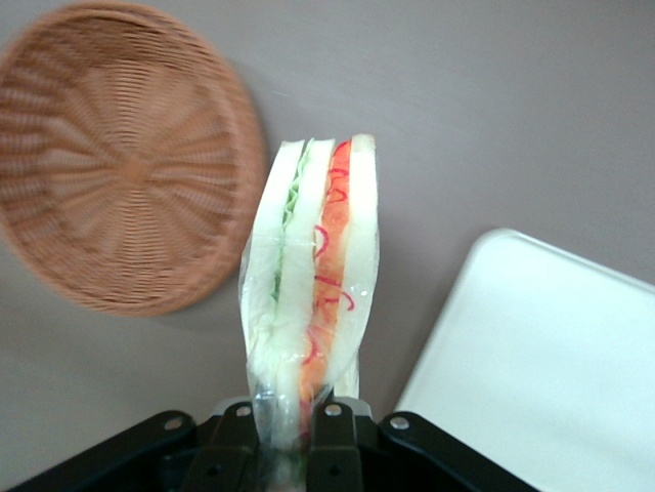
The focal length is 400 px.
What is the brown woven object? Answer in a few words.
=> A wicker basket
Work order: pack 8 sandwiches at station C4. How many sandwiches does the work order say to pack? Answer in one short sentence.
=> The work order says to pack 8 sandwiches.
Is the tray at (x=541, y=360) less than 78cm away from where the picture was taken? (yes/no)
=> yes
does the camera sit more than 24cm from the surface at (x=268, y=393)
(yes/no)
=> no
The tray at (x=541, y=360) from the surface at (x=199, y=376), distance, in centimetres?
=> 38.7
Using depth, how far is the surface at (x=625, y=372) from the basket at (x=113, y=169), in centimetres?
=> 58.3
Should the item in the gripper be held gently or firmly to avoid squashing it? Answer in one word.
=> Gently
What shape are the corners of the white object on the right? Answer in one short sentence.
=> The visible corner is rounded.
